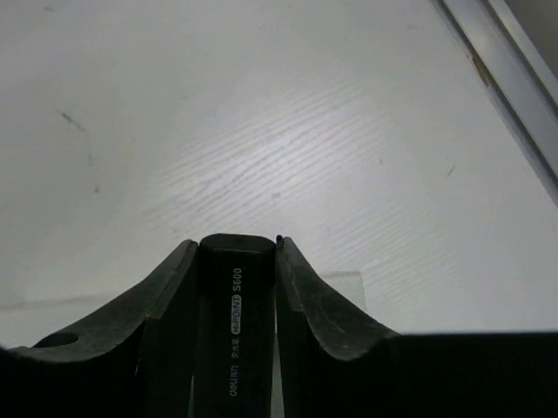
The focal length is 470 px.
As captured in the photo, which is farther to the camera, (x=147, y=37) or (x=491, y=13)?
(x=491, y=13)

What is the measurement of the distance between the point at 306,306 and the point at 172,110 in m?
0.24

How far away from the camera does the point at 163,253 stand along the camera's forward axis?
0.977 feet

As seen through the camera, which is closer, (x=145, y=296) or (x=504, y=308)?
(x=145, y=296)

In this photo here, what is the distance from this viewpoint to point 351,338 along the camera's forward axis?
7.5cm

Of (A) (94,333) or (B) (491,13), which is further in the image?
(B) (491,13)

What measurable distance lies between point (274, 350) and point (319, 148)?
0.17m

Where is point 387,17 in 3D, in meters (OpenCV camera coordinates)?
(0.075, -0.133, 0.324)

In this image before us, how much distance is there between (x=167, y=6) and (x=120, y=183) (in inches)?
5.04

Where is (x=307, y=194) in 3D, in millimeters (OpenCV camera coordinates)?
(18, -10, 306)

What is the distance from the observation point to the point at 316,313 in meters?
0.09

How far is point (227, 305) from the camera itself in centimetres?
14.3

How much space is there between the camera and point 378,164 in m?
0.31

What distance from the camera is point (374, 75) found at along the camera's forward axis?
12.53 inches

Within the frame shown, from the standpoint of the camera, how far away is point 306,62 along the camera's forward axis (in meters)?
0.32

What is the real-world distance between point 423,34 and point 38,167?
0.901 feet

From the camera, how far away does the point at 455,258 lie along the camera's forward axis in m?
0.31

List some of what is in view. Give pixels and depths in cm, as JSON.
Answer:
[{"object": "metal rail", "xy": [516, 77], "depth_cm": 33.7}, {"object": "blue highlighter", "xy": [235, 339], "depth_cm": 14.7}]
